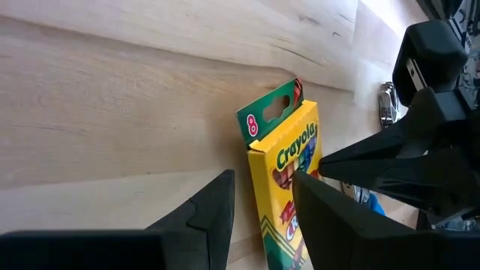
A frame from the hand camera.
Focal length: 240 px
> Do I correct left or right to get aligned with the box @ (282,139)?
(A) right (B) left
A
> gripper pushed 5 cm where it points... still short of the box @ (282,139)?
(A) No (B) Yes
A
